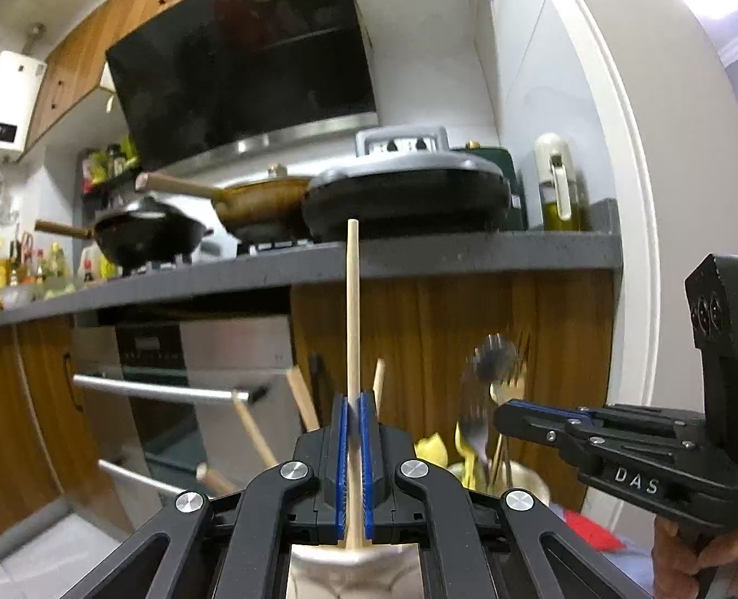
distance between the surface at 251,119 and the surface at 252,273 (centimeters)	75.4
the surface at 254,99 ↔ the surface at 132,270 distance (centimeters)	63.2
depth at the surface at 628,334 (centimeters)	31.4
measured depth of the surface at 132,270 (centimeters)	81.2
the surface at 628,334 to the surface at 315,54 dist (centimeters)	97.8
